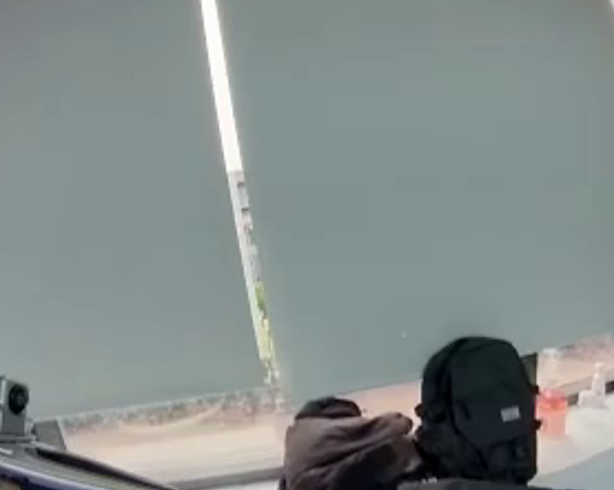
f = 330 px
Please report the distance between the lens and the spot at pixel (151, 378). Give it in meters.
Roughly 0.796 m
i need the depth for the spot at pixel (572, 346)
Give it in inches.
Roughly 40.8 in
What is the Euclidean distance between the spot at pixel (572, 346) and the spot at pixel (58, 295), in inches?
Roughly 67.7 in
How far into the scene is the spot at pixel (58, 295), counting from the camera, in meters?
Roughly 0.788 m
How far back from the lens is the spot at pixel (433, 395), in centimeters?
Roughly 83.0 cm
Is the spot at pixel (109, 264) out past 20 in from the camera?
Yes
